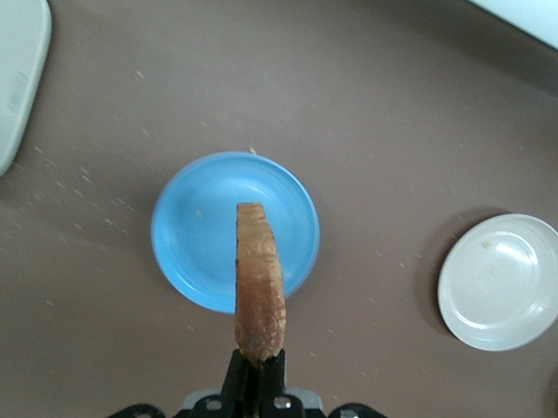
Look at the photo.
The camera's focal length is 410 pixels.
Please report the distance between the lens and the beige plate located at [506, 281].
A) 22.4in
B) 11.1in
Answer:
A
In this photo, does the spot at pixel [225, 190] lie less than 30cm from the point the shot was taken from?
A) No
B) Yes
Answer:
A
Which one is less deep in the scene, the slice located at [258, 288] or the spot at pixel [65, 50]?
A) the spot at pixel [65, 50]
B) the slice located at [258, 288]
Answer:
B
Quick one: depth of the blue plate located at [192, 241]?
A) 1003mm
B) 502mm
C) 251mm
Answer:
B
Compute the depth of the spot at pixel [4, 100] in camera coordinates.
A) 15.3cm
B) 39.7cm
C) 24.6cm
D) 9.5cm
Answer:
B
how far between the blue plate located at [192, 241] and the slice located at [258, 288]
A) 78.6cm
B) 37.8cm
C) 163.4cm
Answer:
B
